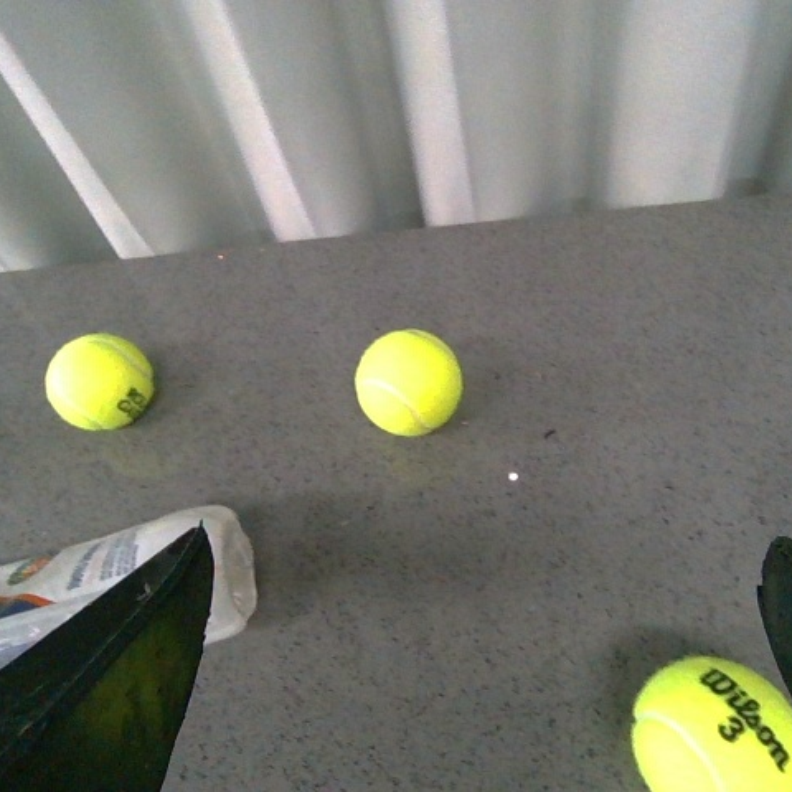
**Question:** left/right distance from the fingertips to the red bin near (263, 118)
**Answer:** can't see any red bin

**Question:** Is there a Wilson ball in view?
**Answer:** yes

